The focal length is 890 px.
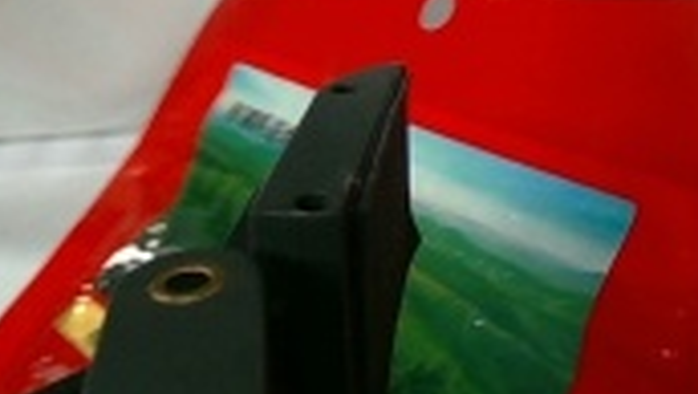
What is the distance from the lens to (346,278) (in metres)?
0.077

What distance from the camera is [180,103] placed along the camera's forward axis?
0.669 feet

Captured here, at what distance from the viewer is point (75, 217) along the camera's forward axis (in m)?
0.228

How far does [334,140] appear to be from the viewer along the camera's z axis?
8.7 centimetres

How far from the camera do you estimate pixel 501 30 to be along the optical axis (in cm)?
14.4

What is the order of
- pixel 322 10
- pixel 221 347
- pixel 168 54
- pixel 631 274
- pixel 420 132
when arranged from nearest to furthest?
pixel 221 347 → pixel 631 274 → pixel 420 132 → pixel 322 10 → pixel 168 54

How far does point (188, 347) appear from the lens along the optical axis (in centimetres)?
6.7

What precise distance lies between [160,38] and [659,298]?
14.7 cm

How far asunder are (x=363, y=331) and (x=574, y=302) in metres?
0.034

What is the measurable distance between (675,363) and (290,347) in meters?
0.042

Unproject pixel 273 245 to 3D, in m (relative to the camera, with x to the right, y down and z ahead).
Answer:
(-0.006, 0.004, 0.076)

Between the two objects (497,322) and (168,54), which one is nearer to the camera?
(497,322)

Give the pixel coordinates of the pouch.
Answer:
(533, 290)

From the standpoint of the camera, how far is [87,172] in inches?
9.18

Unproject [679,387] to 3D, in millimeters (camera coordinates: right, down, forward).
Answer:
(35, 20, 91)

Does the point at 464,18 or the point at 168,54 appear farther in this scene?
the point at 168,54

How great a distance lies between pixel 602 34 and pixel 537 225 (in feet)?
0.107

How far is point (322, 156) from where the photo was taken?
0.276 ft
